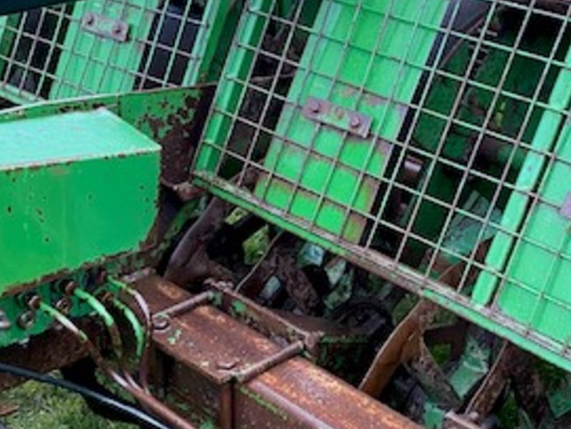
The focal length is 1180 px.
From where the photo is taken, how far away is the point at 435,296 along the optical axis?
2418 mm

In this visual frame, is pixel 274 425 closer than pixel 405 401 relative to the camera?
Yes

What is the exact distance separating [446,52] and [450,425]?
35.9 inches

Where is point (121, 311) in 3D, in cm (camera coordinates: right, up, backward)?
(-34, -21, -252)

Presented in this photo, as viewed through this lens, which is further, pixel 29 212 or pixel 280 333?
pixel 280 333

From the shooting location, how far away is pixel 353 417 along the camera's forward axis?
7.38 ft

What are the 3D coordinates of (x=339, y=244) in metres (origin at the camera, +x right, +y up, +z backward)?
(0.12, -0.07, -2.60)

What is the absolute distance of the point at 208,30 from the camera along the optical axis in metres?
3.05

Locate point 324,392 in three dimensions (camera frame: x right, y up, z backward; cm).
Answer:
(8, -35, -233)

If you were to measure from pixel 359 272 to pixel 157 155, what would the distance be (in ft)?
3.64

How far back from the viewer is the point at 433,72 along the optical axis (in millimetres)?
2581

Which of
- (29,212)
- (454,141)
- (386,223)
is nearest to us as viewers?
(29,212)

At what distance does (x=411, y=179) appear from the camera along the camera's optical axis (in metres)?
2.77

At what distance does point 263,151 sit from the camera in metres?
2.90

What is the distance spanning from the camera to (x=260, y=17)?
2.95 m

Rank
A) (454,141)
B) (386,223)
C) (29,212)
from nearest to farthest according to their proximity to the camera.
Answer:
(29,212) → (386,223) → (454,141)

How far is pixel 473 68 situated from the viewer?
2.62 metres

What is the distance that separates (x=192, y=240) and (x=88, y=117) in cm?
69

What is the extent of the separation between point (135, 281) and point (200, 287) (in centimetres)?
35

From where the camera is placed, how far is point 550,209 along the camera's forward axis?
2.29 meters

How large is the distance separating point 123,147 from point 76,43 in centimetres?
124

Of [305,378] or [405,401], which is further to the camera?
[405,401]

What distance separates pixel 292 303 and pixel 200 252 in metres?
0.28
